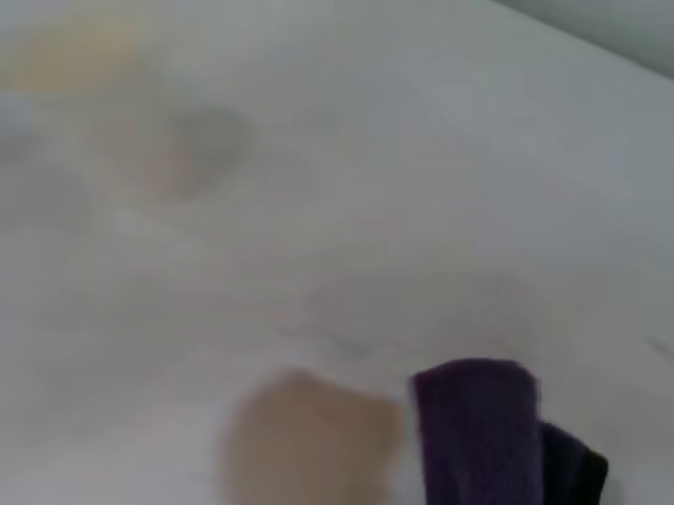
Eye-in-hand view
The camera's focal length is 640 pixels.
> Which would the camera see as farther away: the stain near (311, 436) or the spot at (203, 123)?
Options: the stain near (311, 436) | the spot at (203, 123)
the spot at (203, 123)
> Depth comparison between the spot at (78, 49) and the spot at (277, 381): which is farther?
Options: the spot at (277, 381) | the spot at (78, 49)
the spot at (78, 49)
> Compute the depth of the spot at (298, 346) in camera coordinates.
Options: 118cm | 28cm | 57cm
28cm
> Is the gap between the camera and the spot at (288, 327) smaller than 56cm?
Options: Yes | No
Yes
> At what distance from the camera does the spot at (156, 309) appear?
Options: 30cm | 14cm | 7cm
30cm
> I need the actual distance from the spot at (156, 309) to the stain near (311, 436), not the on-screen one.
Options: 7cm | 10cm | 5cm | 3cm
10cm
